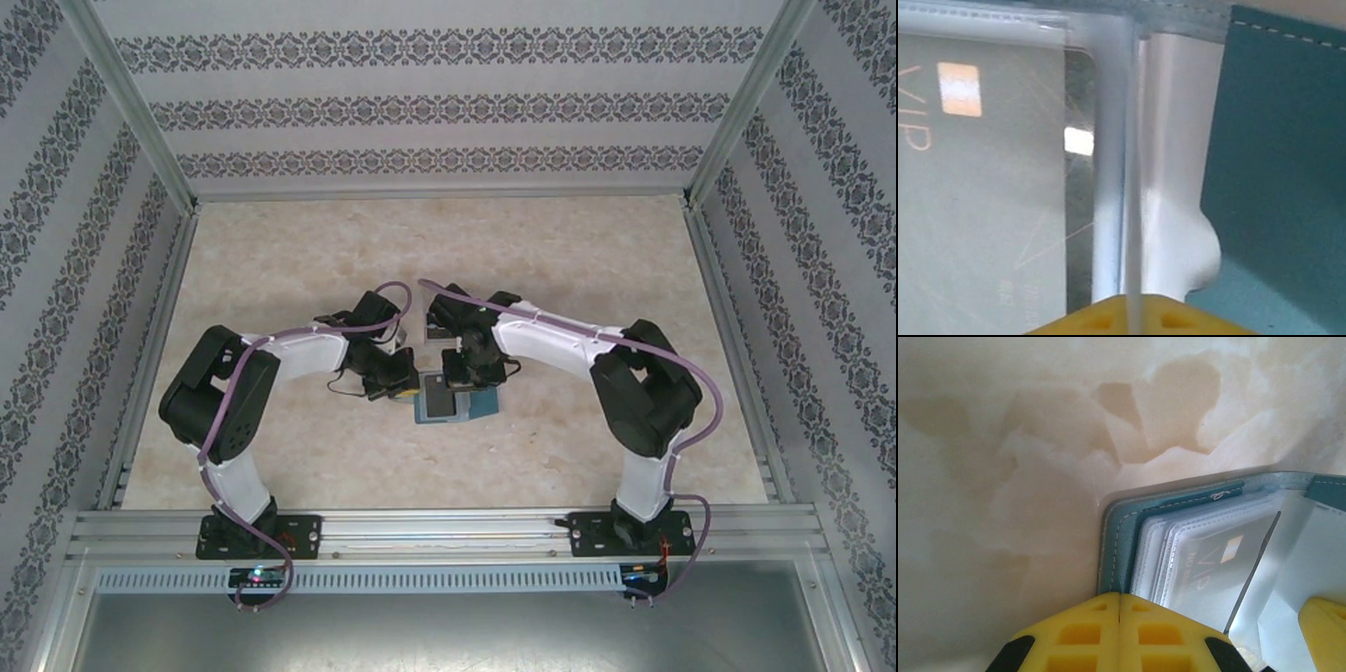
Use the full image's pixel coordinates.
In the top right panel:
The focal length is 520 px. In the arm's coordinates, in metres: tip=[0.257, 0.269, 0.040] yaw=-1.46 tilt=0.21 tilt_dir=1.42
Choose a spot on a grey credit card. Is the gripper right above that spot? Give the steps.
Grey credit card: at (964, 185)
Spot straight below the gripper: (1165, 223)
Offset right in the picture ≈ -0.043 m
Offset up in the picture ≈ 0.013 m
Picture right, in the arm's axes = (cos(yaw), sin(yaw)) = (cos(-1.46), sin(-1.46)) = (0.111, -0.994)
Picture up, in the arm's axes = (-sin(yaw), cos(yaw)) = (0.994, 0.111)
Move = offset right × picture right + offset up × picture up = -0.043 × (0.111, -0.994) + 0.013 × (0.994, 0.111) = (0.008, 0.044) m
Target = tip + move = (0.257, 0.269) + (0.008, 0.044) = (0.265, 0.313) m
Distance to move = √(0.008² + 0.044²) = 0.045 m
Lined up (within 0.02 m)? 0.045 ≥ 0.02, so no
